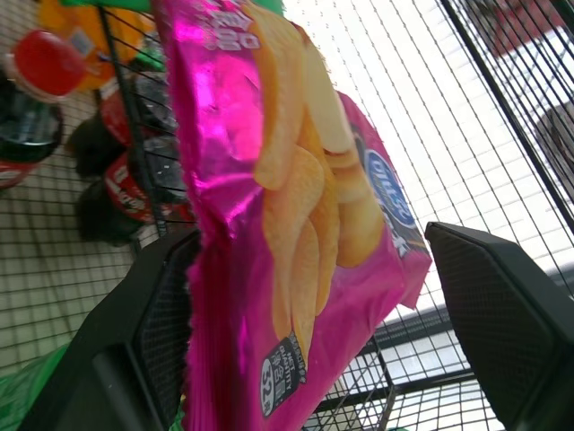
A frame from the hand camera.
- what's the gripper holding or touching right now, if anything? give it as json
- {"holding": "pink chip bag"}
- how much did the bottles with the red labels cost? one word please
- unknown
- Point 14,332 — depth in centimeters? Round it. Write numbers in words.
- Twenty-five centimetres.
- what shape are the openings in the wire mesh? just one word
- rectangular
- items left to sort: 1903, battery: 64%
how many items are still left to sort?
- 1903 items left
